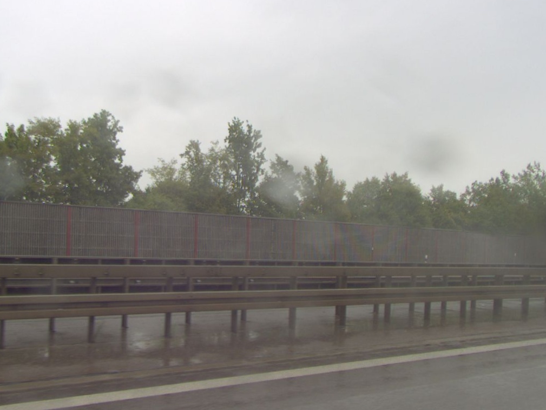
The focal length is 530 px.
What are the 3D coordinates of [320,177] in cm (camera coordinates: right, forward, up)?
(373, 4527, 208)

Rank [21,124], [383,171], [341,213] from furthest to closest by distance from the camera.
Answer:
[383,171] > [341,213] > [21,124]

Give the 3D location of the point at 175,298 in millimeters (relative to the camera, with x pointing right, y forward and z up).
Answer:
(-1560, 8375, -1439)

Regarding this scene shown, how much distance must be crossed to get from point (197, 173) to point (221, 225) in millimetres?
5141

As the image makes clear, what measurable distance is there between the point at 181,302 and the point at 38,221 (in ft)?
67.5

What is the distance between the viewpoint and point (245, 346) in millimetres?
7922

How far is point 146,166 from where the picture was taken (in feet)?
119

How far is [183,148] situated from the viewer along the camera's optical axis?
36623 millimetres

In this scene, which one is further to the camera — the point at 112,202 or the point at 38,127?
the point at 112,202

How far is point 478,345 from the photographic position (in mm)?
9201

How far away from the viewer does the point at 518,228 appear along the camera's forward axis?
61.4 meters

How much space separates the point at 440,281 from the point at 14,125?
24049 mm

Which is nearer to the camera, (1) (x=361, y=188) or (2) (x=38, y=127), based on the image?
(2) (x=38, y=127)

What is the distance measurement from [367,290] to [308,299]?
1.67 meters

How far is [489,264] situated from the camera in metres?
14.0

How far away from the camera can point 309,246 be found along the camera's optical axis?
126ft

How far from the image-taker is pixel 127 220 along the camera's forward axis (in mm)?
29201

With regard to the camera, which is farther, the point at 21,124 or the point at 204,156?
the point at 204,156

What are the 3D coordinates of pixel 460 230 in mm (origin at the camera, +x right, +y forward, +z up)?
(16155, 50557, -2321)

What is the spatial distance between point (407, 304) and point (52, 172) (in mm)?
21250

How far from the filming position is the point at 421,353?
7.97 meters

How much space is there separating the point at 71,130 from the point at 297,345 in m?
24.9

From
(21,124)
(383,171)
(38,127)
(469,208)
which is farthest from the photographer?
(469,208)
